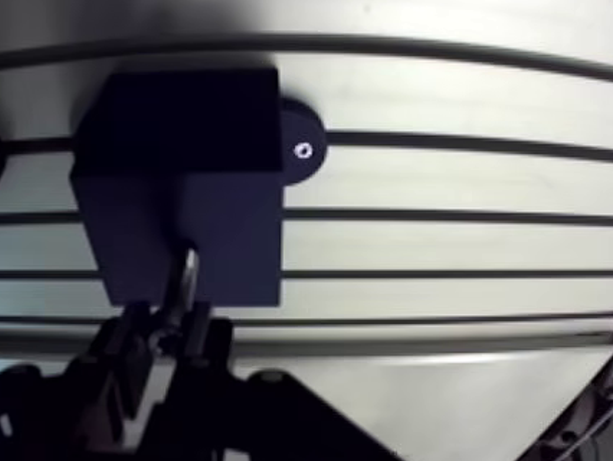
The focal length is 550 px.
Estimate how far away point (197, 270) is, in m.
0.22
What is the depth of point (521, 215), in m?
0.30
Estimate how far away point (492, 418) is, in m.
0.47
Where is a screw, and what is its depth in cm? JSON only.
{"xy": [302, 149], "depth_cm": 24.5}
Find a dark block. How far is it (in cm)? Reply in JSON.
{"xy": [176, 177], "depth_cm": 18.2}
